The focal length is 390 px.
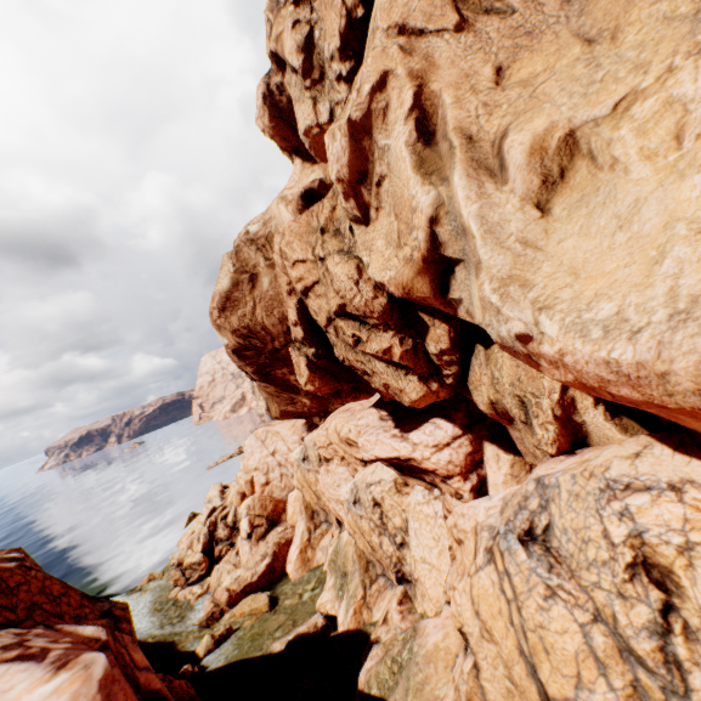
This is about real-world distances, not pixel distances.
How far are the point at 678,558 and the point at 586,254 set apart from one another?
5354 mm

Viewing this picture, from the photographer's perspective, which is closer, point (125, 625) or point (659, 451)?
point (659, 451)

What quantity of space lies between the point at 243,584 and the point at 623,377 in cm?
3314

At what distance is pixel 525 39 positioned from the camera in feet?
29.8

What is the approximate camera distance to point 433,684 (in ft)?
36.5

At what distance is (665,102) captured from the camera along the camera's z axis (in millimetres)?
5978

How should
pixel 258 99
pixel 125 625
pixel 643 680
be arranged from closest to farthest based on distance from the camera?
pixel 643 680 < pixel 125 625 < pixel 258 99

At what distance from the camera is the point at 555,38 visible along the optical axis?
8.85 metres

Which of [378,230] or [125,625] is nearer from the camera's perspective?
[378,230]

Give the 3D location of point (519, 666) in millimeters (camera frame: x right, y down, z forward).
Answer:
(3646, 6783, 8288)

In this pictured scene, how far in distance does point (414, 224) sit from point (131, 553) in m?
59.8

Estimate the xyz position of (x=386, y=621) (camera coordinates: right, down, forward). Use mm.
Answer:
(1824, 13252, 19110)

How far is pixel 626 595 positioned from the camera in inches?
260

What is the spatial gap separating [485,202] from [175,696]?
26.4 metres

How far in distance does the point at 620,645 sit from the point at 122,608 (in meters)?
16.0

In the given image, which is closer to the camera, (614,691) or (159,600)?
(614,691)

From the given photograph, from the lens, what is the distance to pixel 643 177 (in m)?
5.84

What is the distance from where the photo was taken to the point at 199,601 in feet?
109

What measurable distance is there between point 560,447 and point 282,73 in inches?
862

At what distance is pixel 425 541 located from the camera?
1924 centimetres

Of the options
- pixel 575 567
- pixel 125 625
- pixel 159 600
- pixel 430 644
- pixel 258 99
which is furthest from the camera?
pixel 159 600

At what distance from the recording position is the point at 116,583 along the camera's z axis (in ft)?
147

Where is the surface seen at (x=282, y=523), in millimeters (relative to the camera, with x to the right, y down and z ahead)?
(-6081, 15574, 35584)
